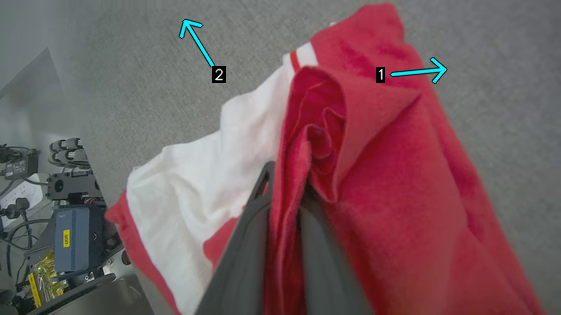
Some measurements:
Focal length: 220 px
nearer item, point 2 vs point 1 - Point 1.
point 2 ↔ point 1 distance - 15 cm.
